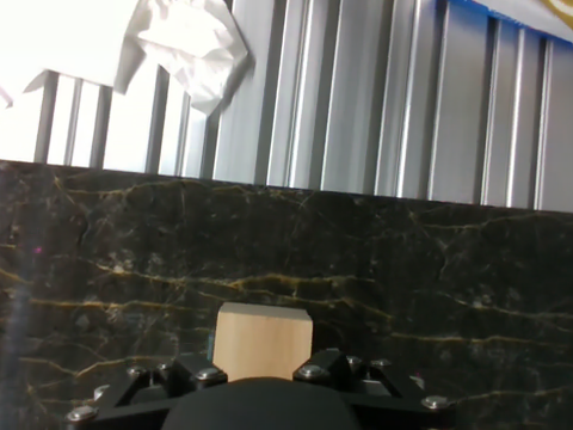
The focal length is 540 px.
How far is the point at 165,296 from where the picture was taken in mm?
381

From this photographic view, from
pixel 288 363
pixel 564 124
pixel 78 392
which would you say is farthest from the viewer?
pixel 564 124

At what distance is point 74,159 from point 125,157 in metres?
0.037

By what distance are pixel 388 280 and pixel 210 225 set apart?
0.439ft

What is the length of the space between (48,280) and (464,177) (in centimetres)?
30.8

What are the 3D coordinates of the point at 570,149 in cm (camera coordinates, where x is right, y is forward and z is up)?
(20.8, 40.5, 4.8)

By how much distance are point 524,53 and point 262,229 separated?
236 millimetres

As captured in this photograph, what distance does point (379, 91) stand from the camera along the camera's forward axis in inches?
15.78

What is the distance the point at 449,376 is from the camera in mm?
387

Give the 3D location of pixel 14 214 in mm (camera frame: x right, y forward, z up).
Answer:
(-193, 379, 0)

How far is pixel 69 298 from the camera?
0.377m

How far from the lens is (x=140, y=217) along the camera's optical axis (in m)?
0.384

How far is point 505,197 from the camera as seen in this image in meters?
0.400

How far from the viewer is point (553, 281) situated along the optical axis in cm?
39.6

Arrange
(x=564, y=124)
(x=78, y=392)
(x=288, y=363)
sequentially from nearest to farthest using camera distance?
(x=288, y=363), (x=78, y=392), (x=564, y=124)

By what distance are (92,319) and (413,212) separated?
241mm

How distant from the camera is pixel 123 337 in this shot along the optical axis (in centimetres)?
37.8

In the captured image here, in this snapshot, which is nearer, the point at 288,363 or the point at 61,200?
the point at 288,363

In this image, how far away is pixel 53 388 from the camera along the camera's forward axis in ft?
1.223

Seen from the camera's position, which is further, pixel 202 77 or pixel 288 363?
pixel 202 77

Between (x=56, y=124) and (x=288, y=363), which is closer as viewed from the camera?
(x=288, y=363)

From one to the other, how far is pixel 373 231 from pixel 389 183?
3.8 cm

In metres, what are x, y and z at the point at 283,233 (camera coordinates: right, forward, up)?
(-0.002, 0.388, -0.013)
